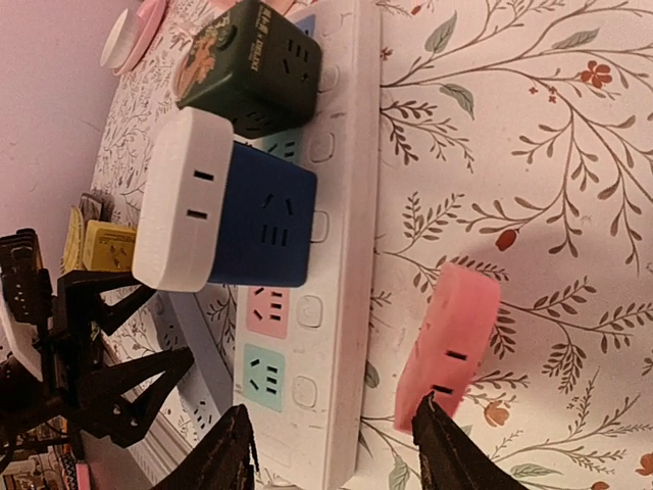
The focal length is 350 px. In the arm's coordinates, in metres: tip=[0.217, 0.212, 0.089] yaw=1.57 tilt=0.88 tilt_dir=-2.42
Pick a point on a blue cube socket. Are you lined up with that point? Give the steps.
Blue cube socket: at (268, 206)
Where the gripper would land, going straight down: (435, 372)
Gap right in the picture ≈ -0.048 m
Gap up in the picture ≈ 0.078 m
Picture right, in the arm's axes = (cos(yaw), sin(yaw)) = (cos(1.57), sin(1.57)) = (0.001, 1.000)
Picture up, in the arm's axes = (-sin(yaw), cos(yaw)) = (-1.000, 0.001)
Move = gap right × picture right + gap up × picture up = -0.048 × (0.001, 1.000) + 0.078 × (-1.000, 0.001) = (-0.078, -0.048) m
New position = tip + move = (0.217, 0.212) + (-0.078, -0.048) = (0.139, 0.164) m
Length of the move = √((-0.078)² + (-0.048)²) = 0.092 m
Lined up (within 0.02 m)? 0.092 ≥ 0.02, so no
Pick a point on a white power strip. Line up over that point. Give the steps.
White power strip: at (302, 336)
Where the gripper would land, going straight down: (435, 372)
Gap right in the picture ≈ -0.057 m
Gap up in the picture ≈ 0.020 m
Picture right, in the arm's axes = (cos(yaw), sin(yaw)) = (cos(1.57), sin(1.57)) = (0.001, 1.000)
Picture up, in the arm's axes = (-sin(yaw), cos(yaw)) = (-1.000, 0.001)
Move = gap right × picture right + gap up × picture up = -0.057 × (0.001, 1.000) + 0.020 × (-1.000, 0.001) = (-0.020, -0.057) m
New position = tip + move = (0.217, 0.212) + (-0.020, -0.057) = (0.197, 0.155) m
Length of the move = √((-0.020)² + (-0.057)²) = 0.060 m
Lined up before moving (within 0.02 m)? 0.060 ≥ 0.02, so no
